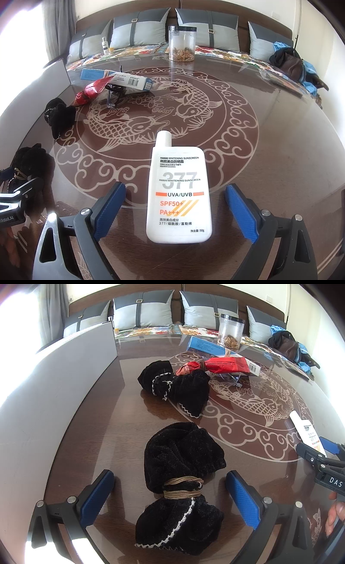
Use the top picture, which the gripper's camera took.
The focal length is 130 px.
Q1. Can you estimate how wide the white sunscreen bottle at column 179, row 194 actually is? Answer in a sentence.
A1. It measures about 4.8 centimeters.

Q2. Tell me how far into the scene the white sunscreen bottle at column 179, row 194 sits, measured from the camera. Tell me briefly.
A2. Looks like 9.6 centimeters.

